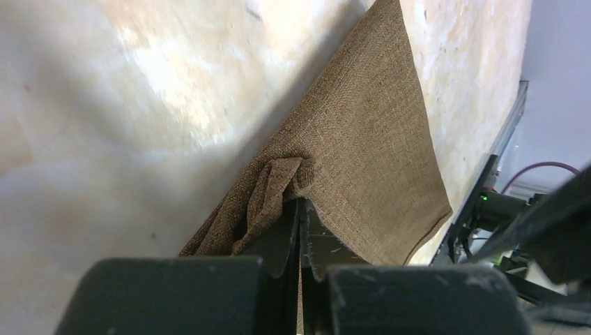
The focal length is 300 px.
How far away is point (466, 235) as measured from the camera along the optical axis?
455mm

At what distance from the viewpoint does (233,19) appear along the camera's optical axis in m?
0.107

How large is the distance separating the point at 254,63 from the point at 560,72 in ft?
2.258

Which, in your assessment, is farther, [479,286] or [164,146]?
[164,146]

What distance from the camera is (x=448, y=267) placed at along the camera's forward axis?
3.3 cm

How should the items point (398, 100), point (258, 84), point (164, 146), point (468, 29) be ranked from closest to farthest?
point (164, 146)
point (258, 84)
point (398, 100)
point (468, 29)

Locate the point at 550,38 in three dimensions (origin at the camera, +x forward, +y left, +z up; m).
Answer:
(0.533, -0.448, 0.230)

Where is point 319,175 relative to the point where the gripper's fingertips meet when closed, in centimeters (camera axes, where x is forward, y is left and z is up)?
(0.6, -1.0, 1.5)

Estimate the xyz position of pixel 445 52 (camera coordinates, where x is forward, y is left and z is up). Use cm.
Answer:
(26.1, -12.7, 10.0)

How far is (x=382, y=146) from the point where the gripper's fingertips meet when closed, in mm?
80

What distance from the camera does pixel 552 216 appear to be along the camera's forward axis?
8.66 inches

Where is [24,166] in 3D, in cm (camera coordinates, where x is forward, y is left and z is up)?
(7.5, 7.0, 0.0)

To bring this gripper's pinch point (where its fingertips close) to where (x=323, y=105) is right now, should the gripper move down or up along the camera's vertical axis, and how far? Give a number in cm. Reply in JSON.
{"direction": "up", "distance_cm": 4.9}

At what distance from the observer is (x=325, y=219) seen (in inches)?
6.71

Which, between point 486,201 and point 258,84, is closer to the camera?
point 258,84

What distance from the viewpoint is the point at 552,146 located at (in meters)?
0.657

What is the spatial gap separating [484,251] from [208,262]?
0.877ft

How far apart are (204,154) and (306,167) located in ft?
0.154

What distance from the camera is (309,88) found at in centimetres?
14.1

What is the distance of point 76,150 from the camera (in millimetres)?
82

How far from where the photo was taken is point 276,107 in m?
0.133

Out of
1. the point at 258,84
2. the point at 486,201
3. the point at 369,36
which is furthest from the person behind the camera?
the point at 486,201

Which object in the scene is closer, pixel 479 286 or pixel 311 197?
pixel 479 286

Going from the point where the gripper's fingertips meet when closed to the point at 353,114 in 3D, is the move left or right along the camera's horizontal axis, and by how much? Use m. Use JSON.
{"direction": "right", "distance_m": 0.029}

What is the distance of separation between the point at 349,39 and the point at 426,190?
18.0 cm

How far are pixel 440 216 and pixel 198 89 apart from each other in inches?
12.12

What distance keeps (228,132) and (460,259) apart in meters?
0.474
